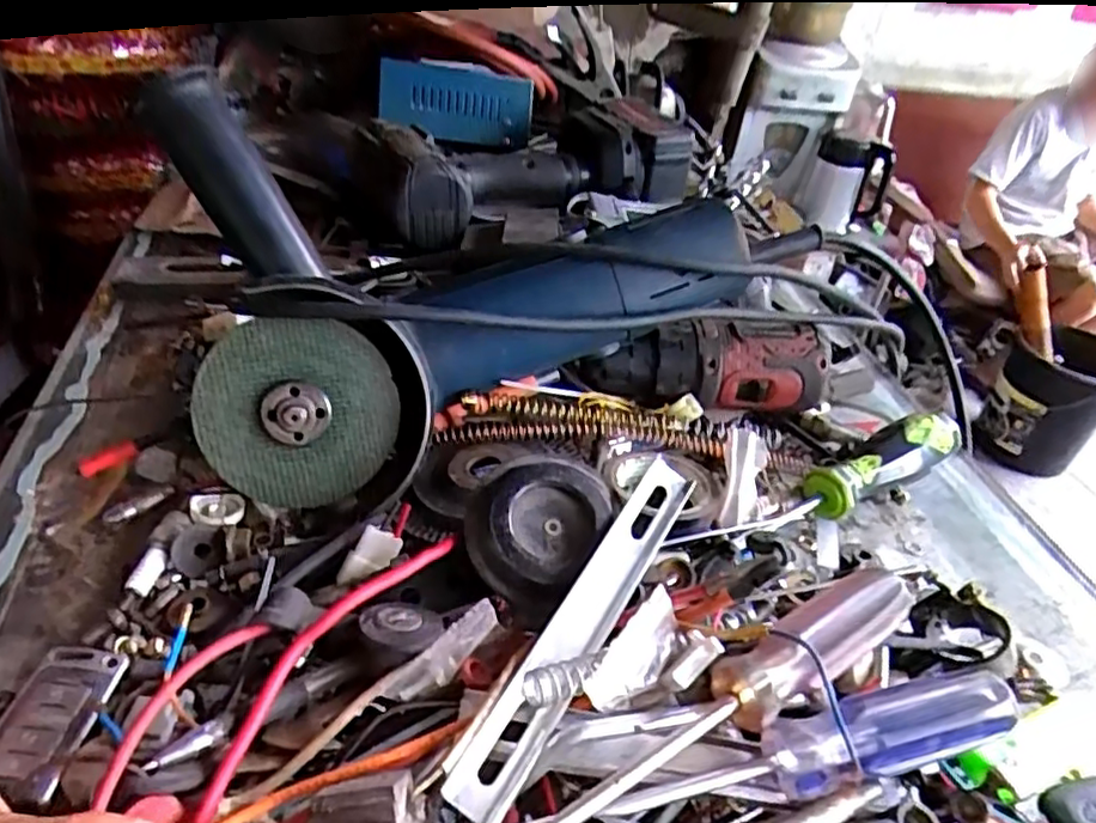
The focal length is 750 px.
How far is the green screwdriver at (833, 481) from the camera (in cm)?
39.3
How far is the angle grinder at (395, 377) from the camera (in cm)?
39.4
